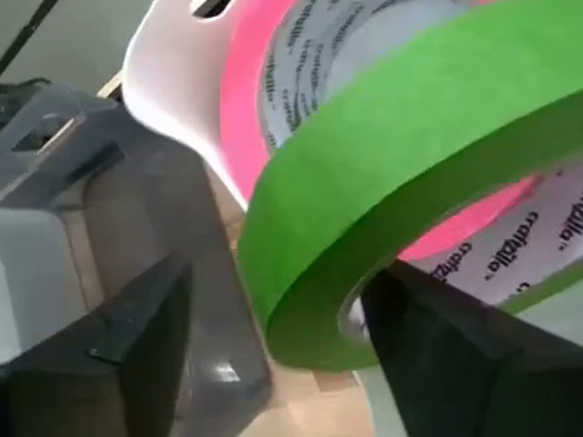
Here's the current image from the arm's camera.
| up/down move to align with the tape located at (533, 98) (tool frame) | 45 millimetres up |
| the tape located at (533, 98) lateral side | Right |
